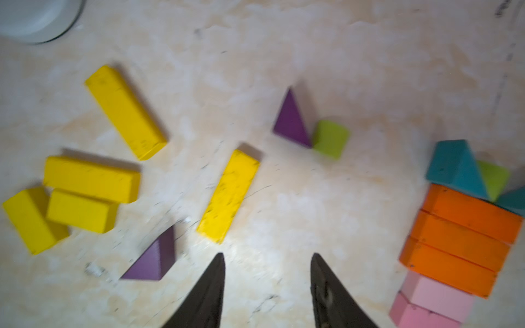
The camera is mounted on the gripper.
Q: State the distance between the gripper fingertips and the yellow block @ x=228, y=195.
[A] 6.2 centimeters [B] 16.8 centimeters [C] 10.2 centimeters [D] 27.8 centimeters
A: C
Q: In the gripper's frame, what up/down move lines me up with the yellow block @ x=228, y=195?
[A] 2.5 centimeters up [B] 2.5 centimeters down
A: B
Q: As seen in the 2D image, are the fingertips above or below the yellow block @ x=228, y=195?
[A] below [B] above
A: A
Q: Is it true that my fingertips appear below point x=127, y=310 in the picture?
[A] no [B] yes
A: A
